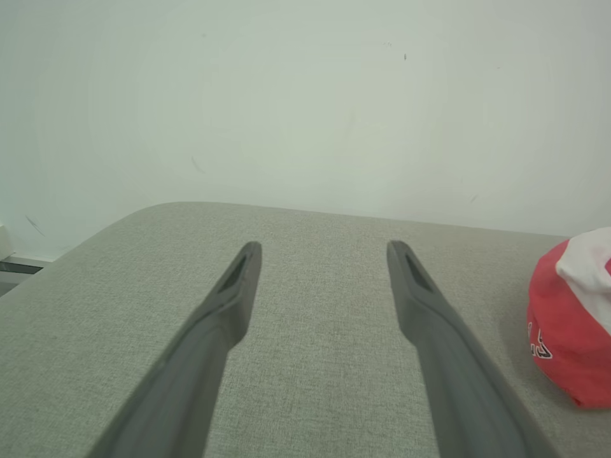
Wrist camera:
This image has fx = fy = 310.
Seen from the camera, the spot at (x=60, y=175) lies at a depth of 72.7 cm.
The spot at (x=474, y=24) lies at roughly 50.1 cm from the camera.
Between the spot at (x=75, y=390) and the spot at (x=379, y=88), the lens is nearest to the spot at (x=75, y=390).
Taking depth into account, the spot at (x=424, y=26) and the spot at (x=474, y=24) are 8.3 cm apart.
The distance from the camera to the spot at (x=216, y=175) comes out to 67.2 cm.
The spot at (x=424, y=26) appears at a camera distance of 51.4 cm.
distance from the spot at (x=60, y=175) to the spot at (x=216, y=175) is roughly 38.4 cm
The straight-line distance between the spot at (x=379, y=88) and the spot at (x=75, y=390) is 58.9 cm.
